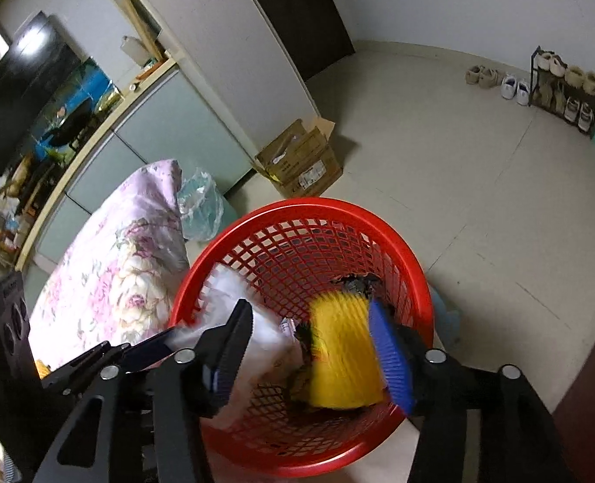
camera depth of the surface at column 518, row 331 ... 535 mm
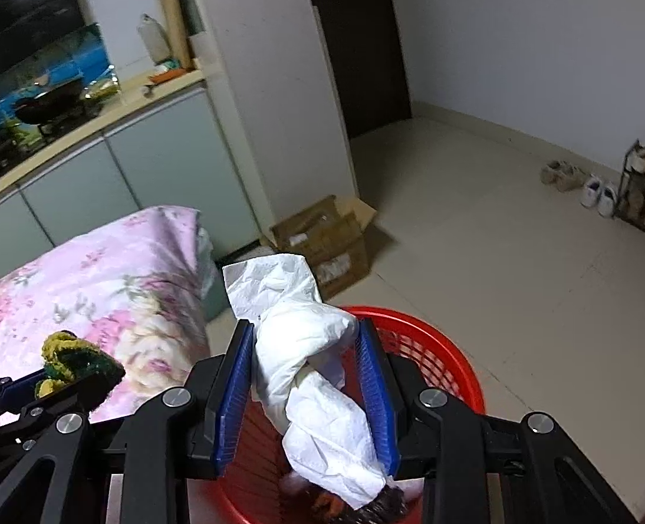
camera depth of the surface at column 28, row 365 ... 304 mm
